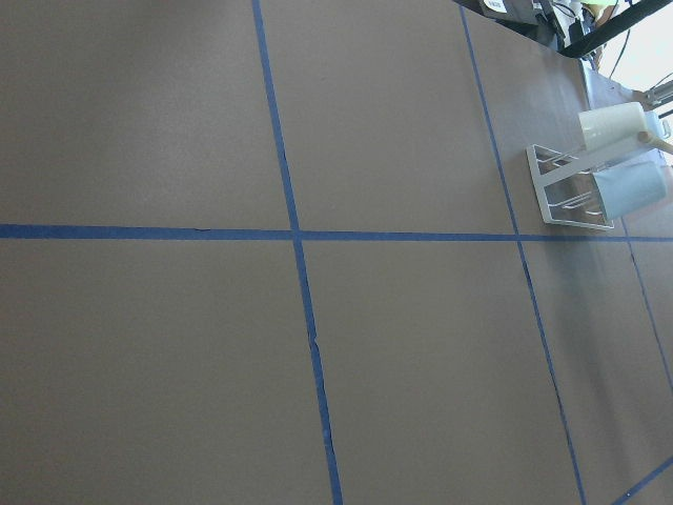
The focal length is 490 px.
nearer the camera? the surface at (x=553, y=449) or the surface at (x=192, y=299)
the surface at (x=192, y=299)
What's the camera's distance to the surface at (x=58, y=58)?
0.380m
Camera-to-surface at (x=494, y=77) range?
0.809m
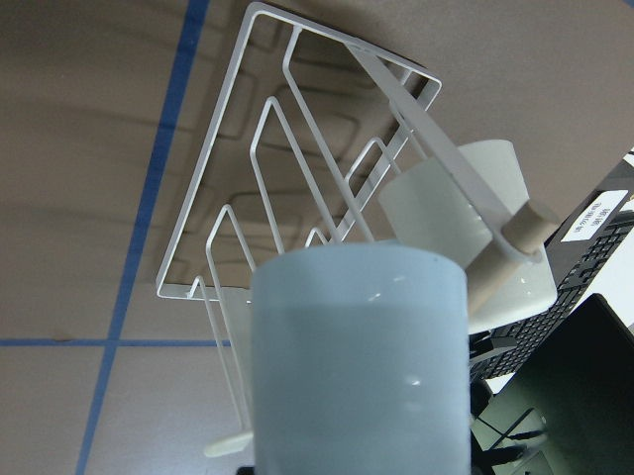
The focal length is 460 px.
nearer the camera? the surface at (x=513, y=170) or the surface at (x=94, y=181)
the surface at (x=513, y=170)
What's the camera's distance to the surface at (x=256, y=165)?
0.283m
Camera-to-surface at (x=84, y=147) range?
0.271m
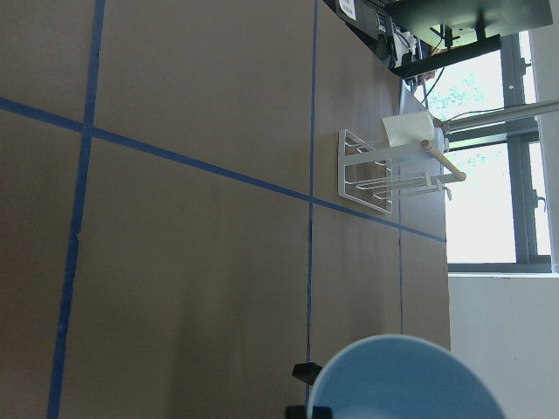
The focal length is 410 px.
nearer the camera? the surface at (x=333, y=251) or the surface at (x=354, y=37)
the surface at (x=333, y=251)
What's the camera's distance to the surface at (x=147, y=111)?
0.449m
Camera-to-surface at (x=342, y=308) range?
0.755m
